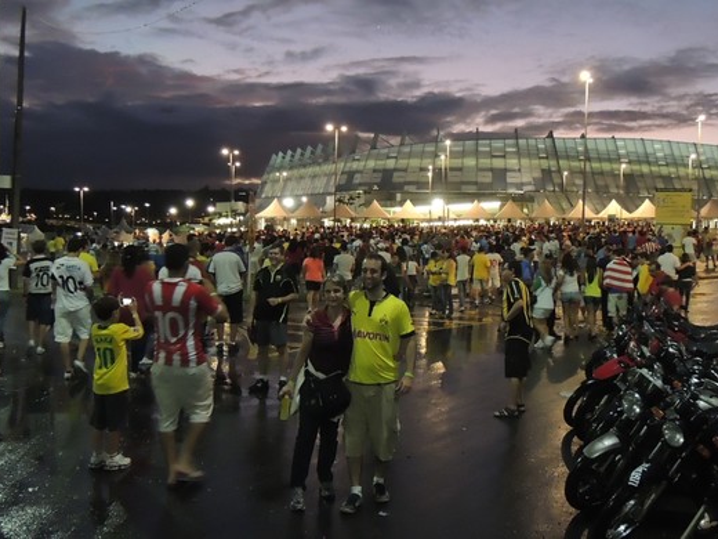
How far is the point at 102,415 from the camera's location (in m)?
5.99

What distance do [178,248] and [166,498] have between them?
1.88 m

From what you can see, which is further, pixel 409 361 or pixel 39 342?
pixel 39 342

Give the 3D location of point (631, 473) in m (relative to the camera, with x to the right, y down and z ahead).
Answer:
(1.73, 1.29, 4.52)

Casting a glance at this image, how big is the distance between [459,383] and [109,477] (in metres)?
4.88

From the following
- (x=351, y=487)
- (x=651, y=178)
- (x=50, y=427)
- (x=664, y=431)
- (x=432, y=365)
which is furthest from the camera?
(x=651, y=178)

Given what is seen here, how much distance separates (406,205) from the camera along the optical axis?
43996mm

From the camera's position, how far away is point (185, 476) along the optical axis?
5686 mm

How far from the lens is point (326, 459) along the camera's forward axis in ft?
17.5

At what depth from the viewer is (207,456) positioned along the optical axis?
20.9ft

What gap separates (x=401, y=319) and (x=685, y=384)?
200cm

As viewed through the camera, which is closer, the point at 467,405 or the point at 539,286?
the point at 467,405

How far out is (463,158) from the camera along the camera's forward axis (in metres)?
74.8

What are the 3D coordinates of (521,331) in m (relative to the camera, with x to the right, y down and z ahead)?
(1.77, 0.67, 7.80)

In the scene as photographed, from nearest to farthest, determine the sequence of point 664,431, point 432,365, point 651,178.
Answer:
point 664,431, point 432,365, point 651,178

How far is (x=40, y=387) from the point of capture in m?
8.86

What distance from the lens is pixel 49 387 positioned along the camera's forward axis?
887cm

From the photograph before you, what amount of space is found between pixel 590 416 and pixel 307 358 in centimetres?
300

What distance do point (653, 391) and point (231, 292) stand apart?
249 inches

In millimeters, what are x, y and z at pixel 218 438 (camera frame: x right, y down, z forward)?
(-1335, 1613, 6893)

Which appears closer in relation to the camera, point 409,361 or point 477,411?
point 409,361

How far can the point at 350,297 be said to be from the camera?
5473 mm

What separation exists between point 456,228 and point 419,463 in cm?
3260
